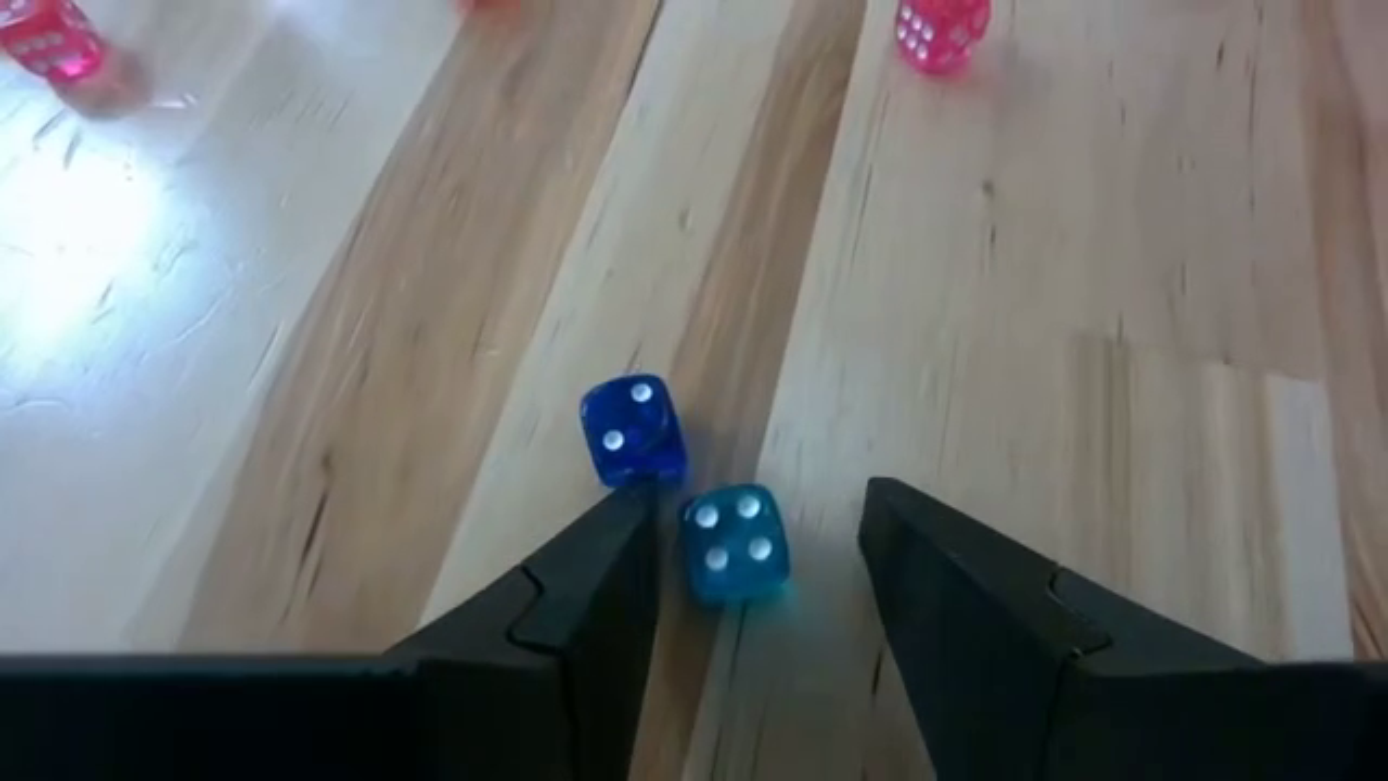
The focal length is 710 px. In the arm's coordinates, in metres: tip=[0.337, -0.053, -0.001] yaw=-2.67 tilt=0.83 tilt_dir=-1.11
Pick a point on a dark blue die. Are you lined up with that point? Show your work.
Dark blue die: pixel (632, 430)
Spot straight below the gripper: (763, 518)
Offset right in the picture: about -0.020 m
Offset up in the picture: about 0.006 m
Picture right, in the arm's axes = (cos(yaw), sin(yaw)) = (cos(-2.67), sin(-2.67)) = (-0.891, -0.454)
Picture up, in the arm's axes = (-sin(yaw), cos(yaw)) = (0.454, -0.891)
Move = offset right * picture right + offset up * picture up = -0.020 * (-0.891, -0.454) + 0.006 * (0.454, -0.891) = (0.021, 0.004) m
Goal = tip + move = (0.337, -0.053) + (0.021, 0.004) = (0.358, -0.049) m
Distance to move = sqrt(0.021^2 + 0.004^2) = 0.021 m
Lined up (within 0.02 m)? 0.021 >= 0.02, so no
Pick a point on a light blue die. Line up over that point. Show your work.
Light blue die: pixel (738, 545)
Spot straight below the gripper: (763, 518)
Offset right in the picture: about -0.006 m
Offset up in the picture: about -0.009 m
Picture right, in the arm's axes = (cos(yaw), sin(yaw)) = (cos(-2.67), sin(-2.67)) = (-0.891, -0.454)
Picture up, in the arm's axes = (-sin(yaw), cos(yaw)) = (0.454, -0.891)
Move = offset right * picture right + offset up * picture up = -0.006 * (-0.891, -0.454) + (-0.009) * (0.454, -0.891) = (0.001, 0.011) m
Goal = tip + move = (0.337, -0.053) + (0.001, 0.011) = (0.338, -0.042) m
Distance to move = sqrt(0.001^2 + 0.011^2) = 0.011 m
Lined up before moving (within 0.02 m)? 0.011 < 0.02, so yes
